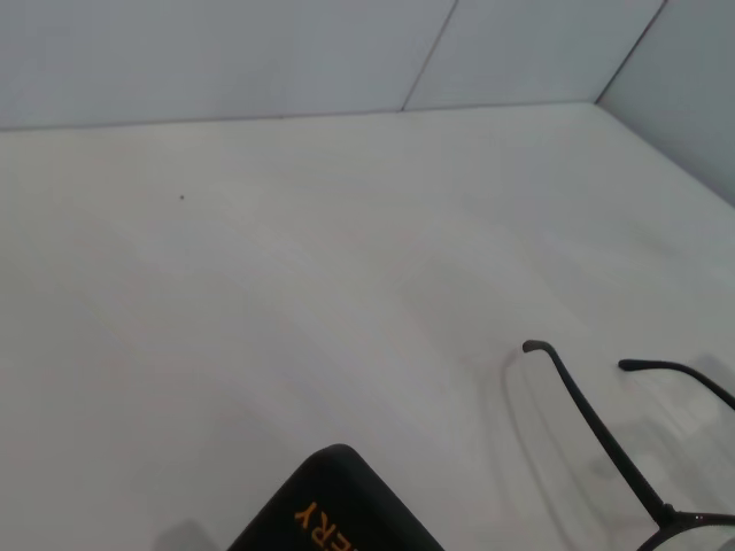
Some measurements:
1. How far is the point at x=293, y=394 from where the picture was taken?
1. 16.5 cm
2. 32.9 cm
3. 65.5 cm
2.
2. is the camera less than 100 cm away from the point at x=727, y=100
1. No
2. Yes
2.
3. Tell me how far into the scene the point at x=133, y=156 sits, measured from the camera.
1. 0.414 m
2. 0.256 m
1.
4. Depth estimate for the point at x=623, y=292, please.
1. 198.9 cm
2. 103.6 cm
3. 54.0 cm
3.
